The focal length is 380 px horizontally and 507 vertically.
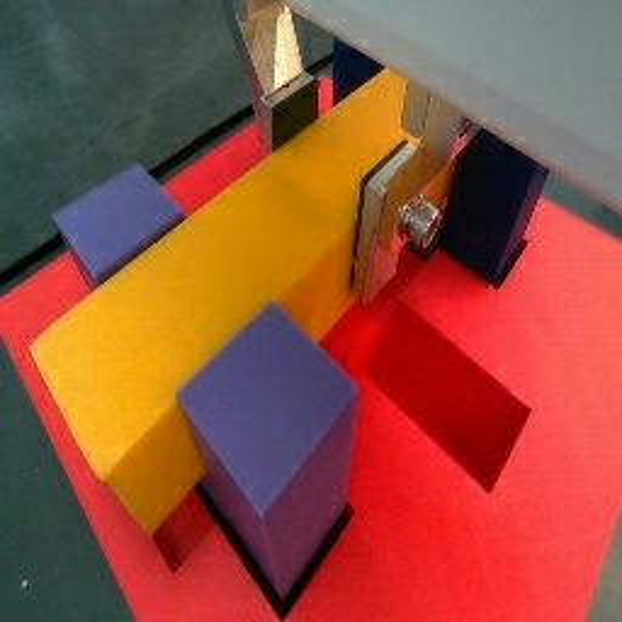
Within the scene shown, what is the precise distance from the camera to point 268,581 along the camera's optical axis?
12.8 cm

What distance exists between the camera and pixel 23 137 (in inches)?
10.37

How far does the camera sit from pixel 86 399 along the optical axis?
0.088 meters

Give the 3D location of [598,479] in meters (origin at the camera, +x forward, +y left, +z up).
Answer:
(0.129, -0.101, -0.043)

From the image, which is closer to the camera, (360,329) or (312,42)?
(360,329)

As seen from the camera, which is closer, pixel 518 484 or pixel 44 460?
pixel 518 484

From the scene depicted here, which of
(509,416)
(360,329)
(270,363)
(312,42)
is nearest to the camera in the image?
(270,363)

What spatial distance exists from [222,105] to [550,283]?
11.07 inches

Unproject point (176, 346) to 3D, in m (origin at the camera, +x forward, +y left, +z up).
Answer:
(0.095, 0.032, -0.006)

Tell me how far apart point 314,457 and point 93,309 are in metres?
0.065

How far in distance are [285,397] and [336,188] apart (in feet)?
0.198

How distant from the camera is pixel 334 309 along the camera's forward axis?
13.3cm

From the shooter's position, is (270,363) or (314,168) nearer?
(270,363)

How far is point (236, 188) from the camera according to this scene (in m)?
0.123

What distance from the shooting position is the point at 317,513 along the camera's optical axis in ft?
0.343

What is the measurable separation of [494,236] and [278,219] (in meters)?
0.101

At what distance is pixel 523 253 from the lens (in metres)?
0.183

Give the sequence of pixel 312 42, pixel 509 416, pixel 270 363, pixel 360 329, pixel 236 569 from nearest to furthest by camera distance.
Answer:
pixel 270 363
pixel 236 569
pixel 509 416
pixel 360 329
pixel 312 42

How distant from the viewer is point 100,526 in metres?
0.125

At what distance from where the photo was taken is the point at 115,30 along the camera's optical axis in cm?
29.4

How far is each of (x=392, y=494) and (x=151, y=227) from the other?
0.333 feet

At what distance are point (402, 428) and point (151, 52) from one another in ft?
0.990

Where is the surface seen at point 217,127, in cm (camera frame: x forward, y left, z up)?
(35.1, 8.0, 12.9)
